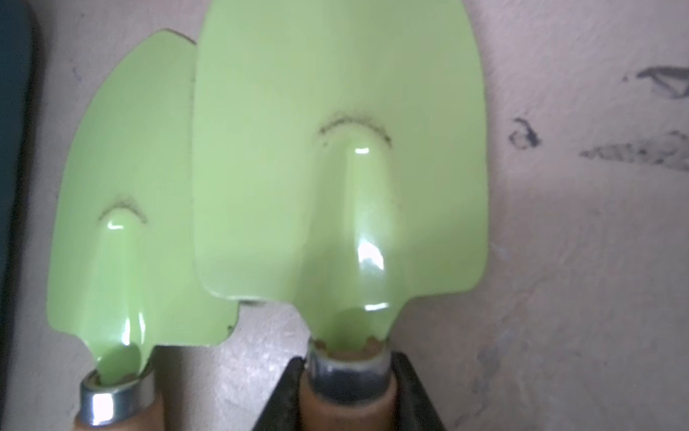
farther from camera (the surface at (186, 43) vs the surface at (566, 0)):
the surface at (186, 43)
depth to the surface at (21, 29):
4 in
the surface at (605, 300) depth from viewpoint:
4 in
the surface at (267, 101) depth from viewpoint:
3 in
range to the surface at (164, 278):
4 in
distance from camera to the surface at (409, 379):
3 in
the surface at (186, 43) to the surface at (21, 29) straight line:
2 in
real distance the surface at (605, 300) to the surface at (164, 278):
5 in
